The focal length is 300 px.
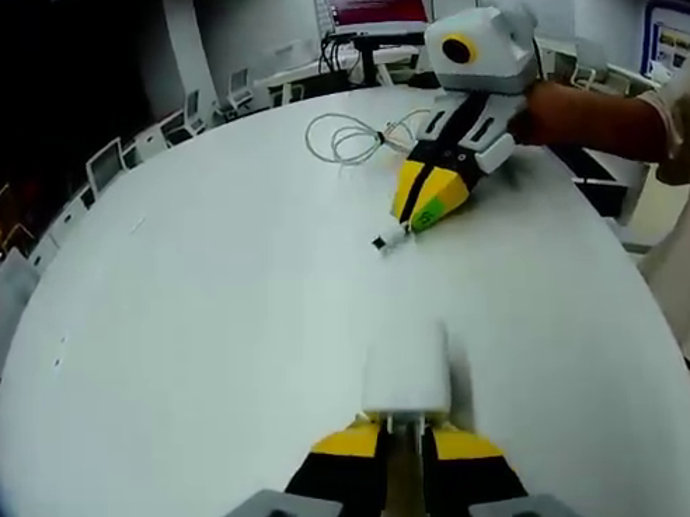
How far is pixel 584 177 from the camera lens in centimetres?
46.3

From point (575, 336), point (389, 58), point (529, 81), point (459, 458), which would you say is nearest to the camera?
point (459, 458)

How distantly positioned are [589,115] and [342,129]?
1.108 feet

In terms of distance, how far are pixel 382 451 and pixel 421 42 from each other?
2.574ft

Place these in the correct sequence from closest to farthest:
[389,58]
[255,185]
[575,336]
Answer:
1. [575,336]
2. [255,185]
3. [389,58]

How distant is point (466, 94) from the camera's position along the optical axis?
20.6 centimetres

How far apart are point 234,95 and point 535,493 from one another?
439.7 cm

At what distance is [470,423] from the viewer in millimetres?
112

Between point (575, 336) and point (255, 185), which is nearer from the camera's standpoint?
point (575, 336)

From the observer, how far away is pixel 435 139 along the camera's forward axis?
21.0 cm

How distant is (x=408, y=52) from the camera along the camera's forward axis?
1.557m

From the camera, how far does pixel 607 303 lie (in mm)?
129

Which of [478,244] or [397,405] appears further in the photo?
[478,244]

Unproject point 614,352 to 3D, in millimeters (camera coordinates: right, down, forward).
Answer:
(148, 50, 107)

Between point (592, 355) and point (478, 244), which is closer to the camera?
point (592, 355)

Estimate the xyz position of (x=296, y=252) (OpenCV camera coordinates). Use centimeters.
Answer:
(-3.8, -0.5, 23.1)

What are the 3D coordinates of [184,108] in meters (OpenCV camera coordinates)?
(-1.772, -1.592, 2.522)

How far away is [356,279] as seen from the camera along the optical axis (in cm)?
19.6

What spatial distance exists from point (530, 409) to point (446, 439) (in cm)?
6.0

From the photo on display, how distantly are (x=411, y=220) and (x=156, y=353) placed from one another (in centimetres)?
22.3

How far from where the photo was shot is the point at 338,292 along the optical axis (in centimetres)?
19.2

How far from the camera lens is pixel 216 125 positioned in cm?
354.1

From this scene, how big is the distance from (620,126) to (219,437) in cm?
41.5
